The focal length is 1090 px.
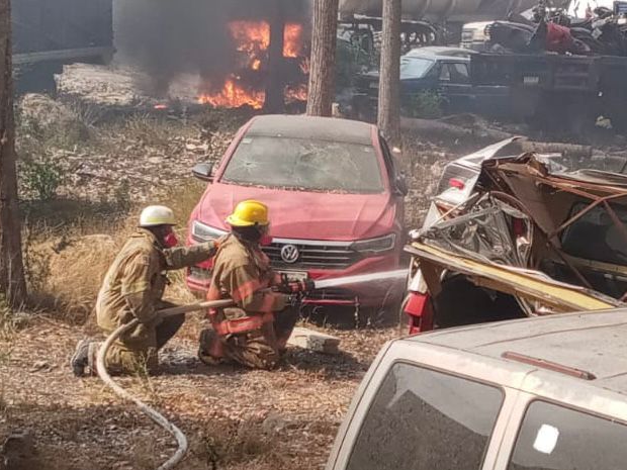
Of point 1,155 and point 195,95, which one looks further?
point 195,95

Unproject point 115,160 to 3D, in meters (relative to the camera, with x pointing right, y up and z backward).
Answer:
(-3.02, 1.14, -16.54)

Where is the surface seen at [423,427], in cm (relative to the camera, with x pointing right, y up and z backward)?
(31, -54, -305)

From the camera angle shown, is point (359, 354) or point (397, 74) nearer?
point (359, 354)

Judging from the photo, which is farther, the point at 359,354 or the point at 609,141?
the point at 609,141

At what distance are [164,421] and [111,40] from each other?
21.7 metres

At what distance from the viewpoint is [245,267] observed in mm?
7460

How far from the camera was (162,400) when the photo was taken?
22.9ft

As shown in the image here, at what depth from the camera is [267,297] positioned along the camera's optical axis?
7.56 m

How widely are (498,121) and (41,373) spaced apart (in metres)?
16.3

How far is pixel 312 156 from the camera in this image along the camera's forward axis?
10446 mm

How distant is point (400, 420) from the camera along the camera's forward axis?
3.13 metres

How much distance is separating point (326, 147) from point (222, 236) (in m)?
2.01

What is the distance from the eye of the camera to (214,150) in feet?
56.6

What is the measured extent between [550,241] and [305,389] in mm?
1935

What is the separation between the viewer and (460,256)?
5.69 m

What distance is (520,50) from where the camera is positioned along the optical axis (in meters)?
22.3

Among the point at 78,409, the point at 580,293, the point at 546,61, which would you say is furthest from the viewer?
the point at 546,61

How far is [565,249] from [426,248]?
61.6 inches

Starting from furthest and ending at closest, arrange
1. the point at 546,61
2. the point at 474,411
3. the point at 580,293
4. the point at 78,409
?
the point at 546,61
the point at 78,409
the point at 580,293
the point at 474,411

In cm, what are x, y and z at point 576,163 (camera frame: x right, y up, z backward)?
(471, 128, -1949)

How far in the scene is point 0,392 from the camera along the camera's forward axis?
6950 mm

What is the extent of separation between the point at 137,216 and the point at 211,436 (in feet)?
21.5
